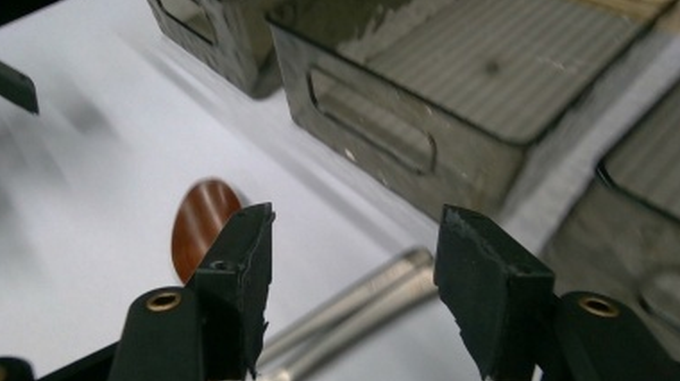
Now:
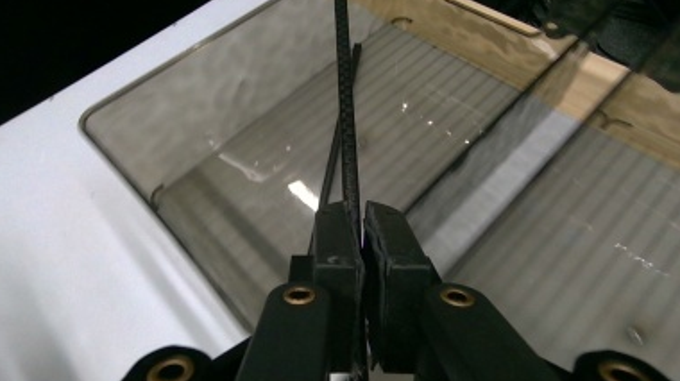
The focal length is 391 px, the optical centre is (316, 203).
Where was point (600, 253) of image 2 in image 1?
[477, 34]
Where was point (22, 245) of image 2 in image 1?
[68, 64]
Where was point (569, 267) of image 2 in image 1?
[454, 42]
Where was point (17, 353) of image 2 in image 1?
[64, 114]
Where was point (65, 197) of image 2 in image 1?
[100, 38]
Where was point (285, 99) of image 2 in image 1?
out of view
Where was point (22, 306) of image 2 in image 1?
[68, 92]
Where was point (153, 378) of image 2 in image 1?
on the gripper
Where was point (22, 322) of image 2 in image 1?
[68, 99]
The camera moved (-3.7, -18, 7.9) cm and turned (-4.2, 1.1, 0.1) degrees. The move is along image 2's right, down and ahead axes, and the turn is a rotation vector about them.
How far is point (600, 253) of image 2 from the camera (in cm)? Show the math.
In image 1: (477, 34)
Lens distortion: small
Without the rotation = (477, 34) rotated by (4.2, -1.1, -0.1) degrees = (473, 0)
Disparity in y = 0 - 253 = -253 px
Pixels from centre = 0 - 203 = -203 px
Depth = (focal length · move down - pixels from centre · move ahead) / disparity = (391 · (-18) - (-203) · 7.9) / (-253) = (-7038 - (-1603.7)) / (-253) = -5434.3 / (-253) = 21.5 cm
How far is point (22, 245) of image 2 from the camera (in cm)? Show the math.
In image 1: (68, 64)
Lens distortion: small
Without the rotation = (68, 64) rotated by (4.2, -1.1, -0.1) degrees = (49, 29)
Disparity in y = 29 - 245 = -216 px
Pixels from centre = 29 - 203 = -174 px
Depth = (focal length · move down - pixels from centre · move ahead) / disparity = (391 · (-18) - (-174) · 7.9) / (-216) = (-7038 - (-1374.6)) / (-216) = -5663.4 / (-216) = 26.2 cm
